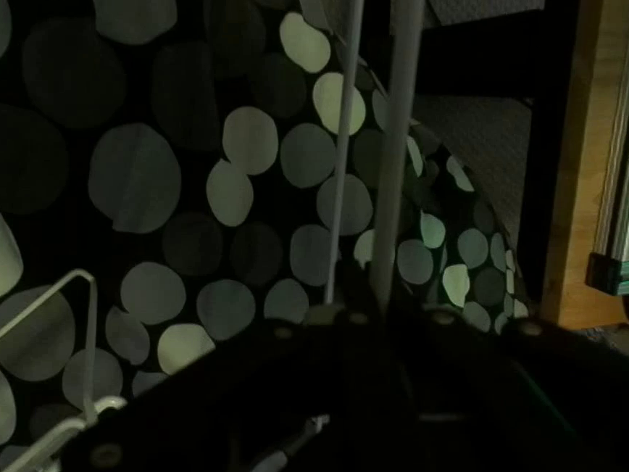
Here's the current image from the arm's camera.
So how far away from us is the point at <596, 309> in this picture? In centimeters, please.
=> 62.8 centimeters
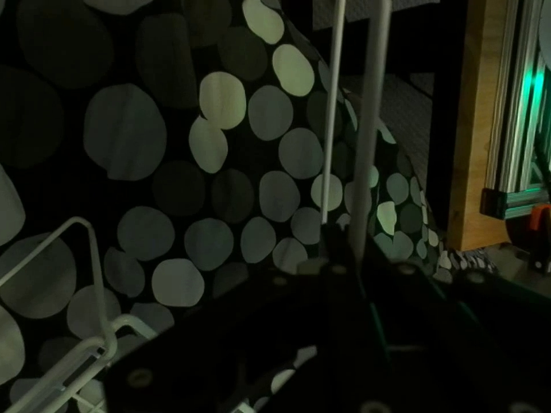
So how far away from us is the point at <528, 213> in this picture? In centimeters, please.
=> 59.7 centimeters
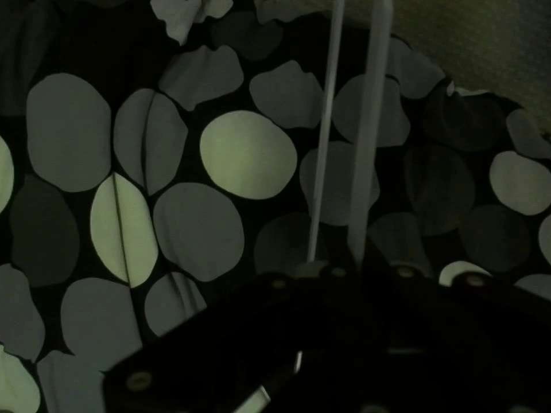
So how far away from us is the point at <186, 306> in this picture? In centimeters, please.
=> 36.9 centimeters
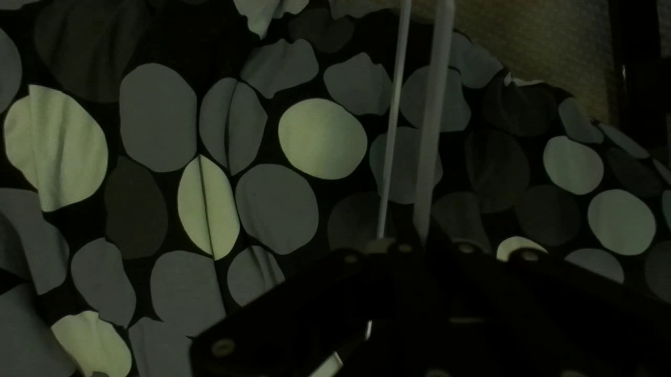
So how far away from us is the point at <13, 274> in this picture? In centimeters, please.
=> 39.7 centimeters
